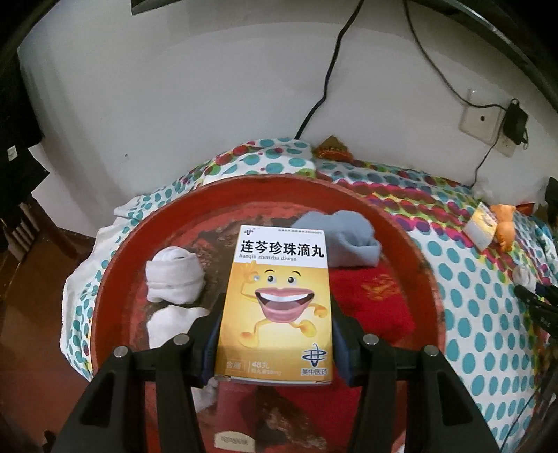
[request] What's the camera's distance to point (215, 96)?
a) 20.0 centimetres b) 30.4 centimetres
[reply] b
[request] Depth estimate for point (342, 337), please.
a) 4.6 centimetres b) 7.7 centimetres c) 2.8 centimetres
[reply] b
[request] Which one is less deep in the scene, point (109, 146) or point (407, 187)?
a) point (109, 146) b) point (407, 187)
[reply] b
